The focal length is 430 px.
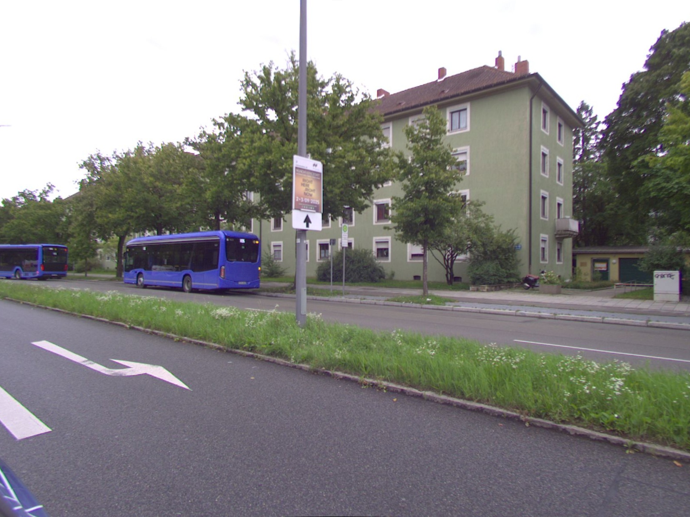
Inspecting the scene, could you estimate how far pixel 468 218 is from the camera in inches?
958

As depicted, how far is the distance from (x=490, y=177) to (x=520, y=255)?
5.32m

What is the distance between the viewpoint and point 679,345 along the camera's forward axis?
8.66 metres

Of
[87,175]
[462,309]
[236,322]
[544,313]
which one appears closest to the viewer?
[236,322]

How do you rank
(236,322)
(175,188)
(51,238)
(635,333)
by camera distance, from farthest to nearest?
1. (51,238)
2. (175,188)
3. (635,333)
4. (236,322)

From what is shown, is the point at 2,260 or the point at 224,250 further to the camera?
the point at 2,260

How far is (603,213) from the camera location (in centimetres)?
3757

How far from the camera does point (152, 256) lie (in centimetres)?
2767

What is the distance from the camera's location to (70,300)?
12.3m

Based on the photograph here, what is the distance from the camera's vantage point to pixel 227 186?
2360 centimetres

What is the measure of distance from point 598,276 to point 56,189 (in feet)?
206

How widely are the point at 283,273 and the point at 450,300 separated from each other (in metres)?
23.5

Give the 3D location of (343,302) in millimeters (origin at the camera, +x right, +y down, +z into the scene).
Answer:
(-85, 1980, 19756)

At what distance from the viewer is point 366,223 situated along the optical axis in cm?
3471

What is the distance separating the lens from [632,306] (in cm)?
1571

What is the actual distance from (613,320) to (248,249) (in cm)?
1666

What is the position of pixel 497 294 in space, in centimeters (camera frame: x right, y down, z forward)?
(754, 171, 2129)

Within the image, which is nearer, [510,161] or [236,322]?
[236,322]

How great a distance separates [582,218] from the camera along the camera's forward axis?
39.1 meters

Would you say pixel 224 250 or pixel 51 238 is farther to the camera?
pixel 51 238

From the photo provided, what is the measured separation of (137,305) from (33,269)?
36618 mm

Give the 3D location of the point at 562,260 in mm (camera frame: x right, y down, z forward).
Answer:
(16498, 176, 32783)

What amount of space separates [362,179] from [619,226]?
92.7ft
